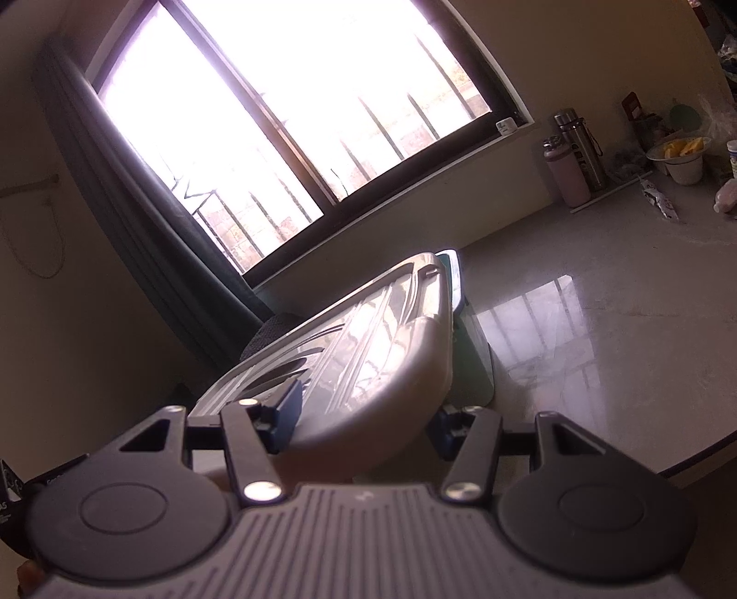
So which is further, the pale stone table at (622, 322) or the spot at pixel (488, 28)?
Probably the spot at pixel (488, 28).
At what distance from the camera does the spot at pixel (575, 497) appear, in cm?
About 4.8 centimetres.
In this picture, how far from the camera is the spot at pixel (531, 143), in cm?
77.5 centimetres or so.
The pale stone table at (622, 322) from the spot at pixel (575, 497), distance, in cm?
My estimate is 45.9 centimetres.
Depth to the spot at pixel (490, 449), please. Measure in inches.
2.8 inches from the camera.
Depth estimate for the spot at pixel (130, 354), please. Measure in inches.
The camera is 50.5 inches from the spot at pixel (130, 354).
